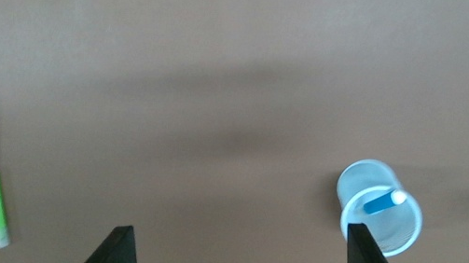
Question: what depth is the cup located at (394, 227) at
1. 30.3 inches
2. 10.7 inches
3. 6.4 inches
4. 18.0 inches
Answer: 4

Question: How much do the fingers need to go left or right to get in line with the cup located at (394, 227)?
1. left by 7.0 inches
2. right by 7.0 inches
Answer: 2

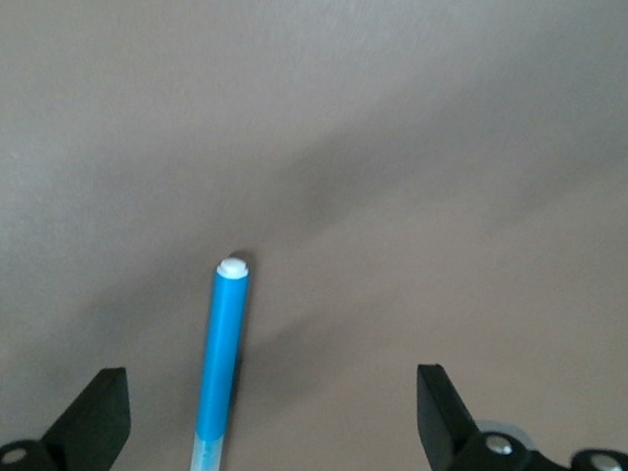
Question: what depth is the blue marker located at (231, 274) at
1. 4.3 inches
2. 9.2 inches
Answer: 2

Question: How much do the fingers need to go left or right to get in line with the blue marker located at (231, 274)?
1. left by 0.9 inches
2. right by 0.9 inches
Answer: 1

